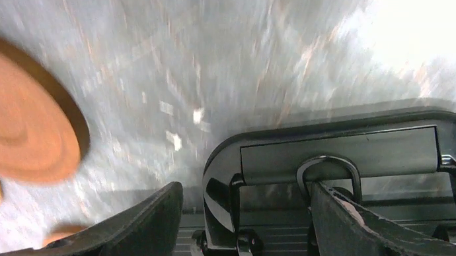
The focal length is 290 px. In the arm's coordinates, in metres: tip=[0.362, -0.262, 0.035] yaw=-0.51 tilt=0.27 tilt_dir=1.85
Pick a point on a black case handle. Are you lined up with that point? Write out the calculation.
Black case handle: pixel (338, 152)
Where the gripper would land: (245, 185)
Offset right in the image ~ 0.043 m
Offset up in the image ~ 0.023 m
Image right, in the arm's axes = (cos(yaw), sin(yaw)) = (cos(-0.51), sin(-0.51)) = (0.873, -0.488)
Image up, in the arm's axes = (-sin(yaw), cos(yaw)) = (0.488, 0.873)
Move = offset right * image right + offset up * image up = 0.043 * (0.873, -0.488) + 0.023 * (0.488, 0.873) = (0.049, -0.001) m
Target = tip + move = (0.362, -0.262) + (0.049, -0.001) = (0.411, -0.263) m
Length of the move = sqrt(0.049**2 + (-0.001)**2) = 0.049 m
Lined up (within 0.02 m)? 0.049 >= 0.02, so no
